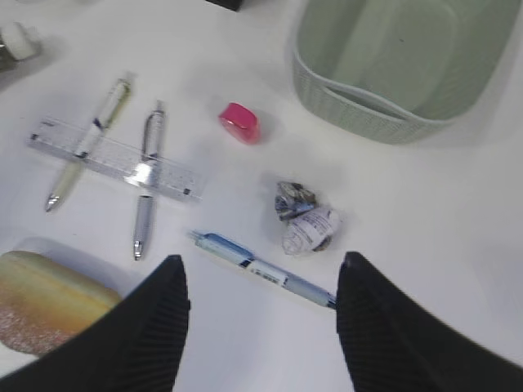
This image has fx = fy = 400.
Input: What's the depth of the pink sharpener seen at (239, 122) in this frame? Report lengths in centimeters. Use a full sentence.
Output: The range from the camera to the pink sharpener seen at (239, 122) is 35 centimeters.
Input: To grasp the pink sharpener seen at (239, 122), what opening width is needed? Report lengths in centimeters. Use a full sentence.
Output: In reality, the pink sharpener seen at (239, 122) is 4 centimeters wide.
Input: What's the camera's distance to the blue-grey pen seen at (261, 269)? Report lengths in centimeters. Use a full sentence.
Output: From where the picture was taken, the blue-grey pen seen at (261, 269) is about 34 centimeters away.
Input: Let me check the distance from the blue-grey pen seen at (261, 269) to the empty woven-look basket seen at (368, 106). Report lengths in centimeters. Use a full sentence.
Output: The blue-grey pen seen at (261, 269) and the empty woven-look basket seen at (368, 106) sit about 16 centimeters from each other.
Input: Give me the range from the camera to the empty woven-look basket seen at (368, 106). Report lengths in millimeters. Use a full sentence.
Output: The camera is separated from the empty woven-look basket seen at (368, 106) by 306 millimeters.
